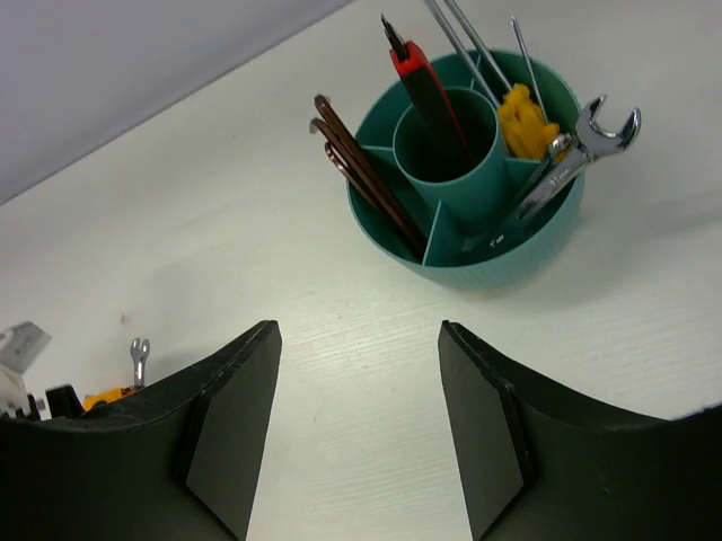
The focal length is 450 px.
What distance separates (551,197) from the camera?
251 mm

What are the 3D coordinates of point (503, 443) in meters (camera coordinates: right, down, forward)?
(0.027, 0.032, 0.080)

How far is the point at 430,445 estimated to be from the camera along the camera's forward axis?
1.075 ft

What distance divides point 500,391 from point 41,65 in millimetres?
622

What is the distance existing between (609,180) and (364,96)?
0.762 feet

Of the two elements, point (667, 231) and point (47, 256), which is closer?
point (667, 231)

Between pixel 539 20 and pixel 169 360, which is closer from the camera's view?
pixel 539 20

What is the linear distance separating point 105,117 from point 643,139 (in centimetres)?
61.4

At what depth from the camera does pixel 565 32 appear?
35.9 cm

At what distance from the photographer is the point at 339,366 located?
37.4cm

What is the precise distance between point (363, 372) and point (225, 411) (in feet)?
0.913

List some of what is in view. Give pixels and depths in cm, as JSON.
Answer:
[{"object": "teal cup", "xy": [508, 265], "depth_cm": 26.1}]

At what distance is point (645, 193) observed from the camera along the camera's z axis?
1.004 ft

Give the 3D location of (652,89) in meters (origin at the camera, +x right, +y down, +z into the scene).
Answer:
(0.215, -0.131, 0.320)

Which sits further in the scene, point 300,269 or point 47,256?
point 47,256

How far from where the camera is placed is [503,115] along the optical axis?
0.283 m

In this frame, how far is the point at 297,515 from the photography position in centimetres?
35.8

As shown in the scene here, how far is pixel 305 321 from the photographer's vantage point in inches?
15.71
